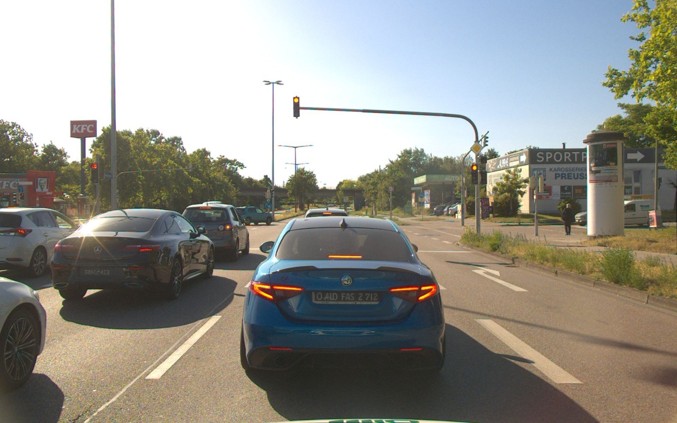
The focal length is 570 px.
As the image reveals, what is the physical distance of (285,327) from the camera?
14.7 feet

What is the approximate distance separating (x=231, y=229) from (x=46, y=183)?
2727 inches

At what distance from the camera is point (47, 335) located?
5.20 meters

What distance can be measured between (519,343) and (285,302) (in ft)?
11.2

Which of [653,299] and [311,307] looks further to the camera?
[653,299]

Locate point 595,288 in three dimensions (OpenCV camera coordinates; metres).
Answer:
(5.10, 1.55, 11.53)

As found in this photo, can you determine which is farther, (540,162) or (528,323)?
(540,162)

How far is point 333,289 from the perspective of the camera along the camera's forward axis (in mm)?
4324

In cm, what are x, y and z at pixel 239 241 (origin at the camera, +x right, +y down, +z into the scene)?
(-303, 94, 1649)

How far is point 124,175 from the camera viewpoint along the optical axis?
7071 cm

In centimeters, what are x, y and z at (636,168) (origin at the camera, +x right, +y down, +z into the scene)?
(2864, -372, 5583)

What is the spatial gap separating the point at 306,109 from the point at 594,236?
40.9 feet

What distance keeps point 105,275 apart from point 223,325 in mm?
2354

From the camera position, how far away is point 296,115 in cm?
2438

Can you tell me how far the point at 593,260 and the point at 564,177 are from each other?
150ft

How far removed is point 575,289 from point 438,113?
1455 cm

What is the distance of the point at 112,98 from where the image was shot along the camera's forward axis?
83.5 feet

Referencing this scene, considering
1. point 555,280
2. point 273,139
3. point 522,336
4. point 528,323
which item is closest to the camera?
point 522,336

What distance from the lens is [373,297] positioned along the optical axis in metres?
4.62

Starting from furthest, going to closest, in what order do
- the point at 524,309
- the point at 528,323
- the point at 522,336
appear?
the point at 524,309 > the point at 528,323 > the point at 522,336

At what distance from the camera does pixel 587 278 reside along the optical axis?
40.6 feet

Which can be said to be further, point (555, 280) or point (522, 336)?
point (555, 280)

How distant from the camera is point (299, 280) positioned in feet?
14.9
